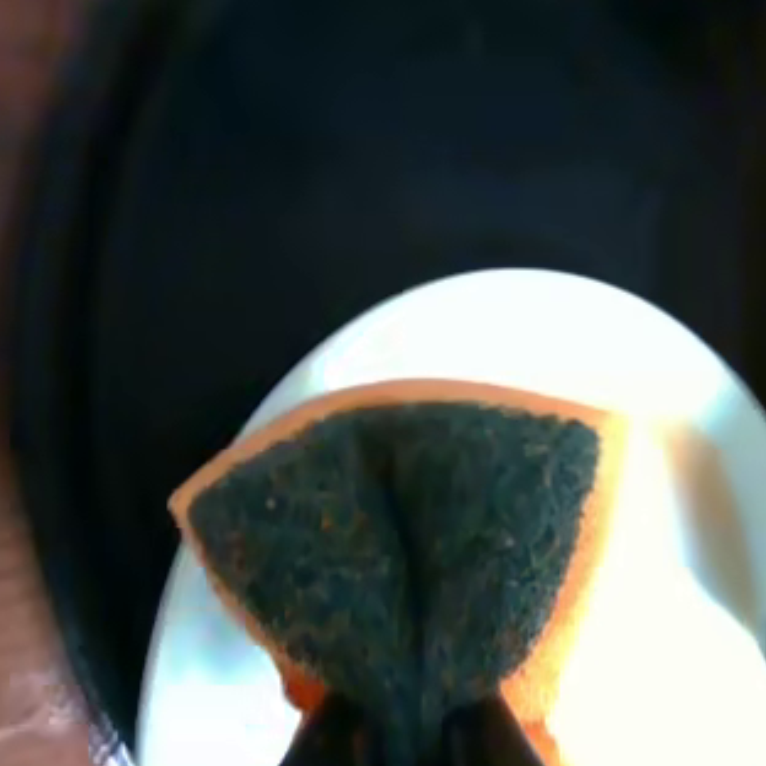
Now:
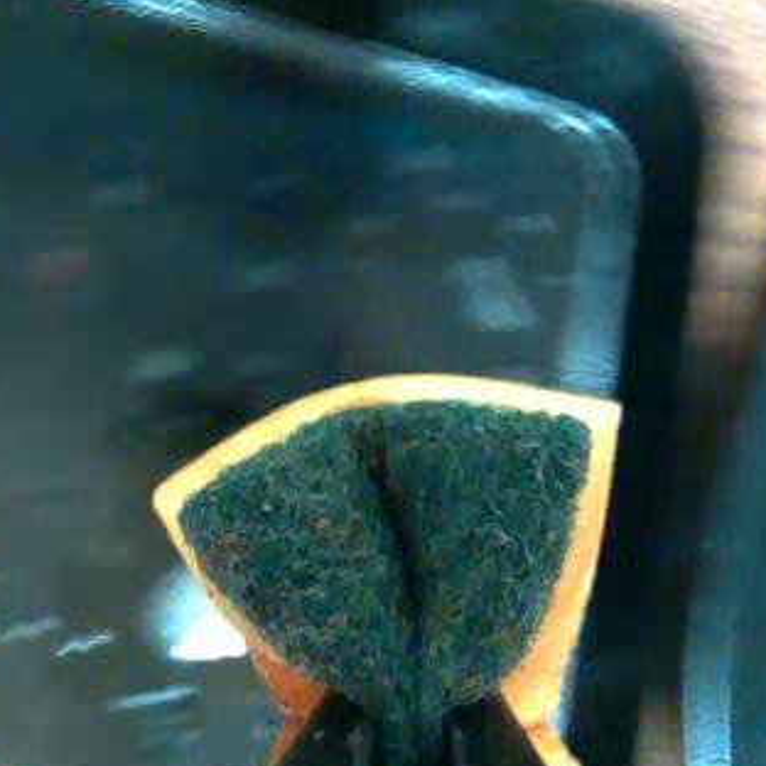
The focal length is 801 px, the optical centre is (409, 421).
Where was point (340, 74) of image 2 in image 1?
out of view
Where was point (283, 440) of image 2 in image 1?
moved
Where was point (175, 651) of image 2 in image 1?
out of view
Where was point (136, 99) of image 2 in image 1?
out of view
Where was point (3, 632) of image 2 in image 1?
out of view
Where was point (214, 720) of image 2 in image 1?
out of view
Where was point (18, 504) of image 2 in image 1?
out of view
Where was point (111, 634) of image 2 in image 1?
out of view
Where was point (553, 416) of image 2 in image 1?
moved
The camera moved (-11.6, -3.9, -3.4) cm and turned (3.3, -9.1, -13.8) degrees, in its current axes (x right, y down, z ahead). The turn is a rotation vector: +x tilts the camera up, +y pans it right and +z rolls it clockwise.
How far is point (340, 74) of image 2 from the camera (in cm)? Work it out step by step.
Match in image 1: out of view, so can't triangulate
Depth ~ 18.9 cm
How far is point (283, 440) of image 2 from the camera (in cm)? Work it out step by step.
Match in image 1: it moved, so can't triangulate
Depth ~ 9.9 cm
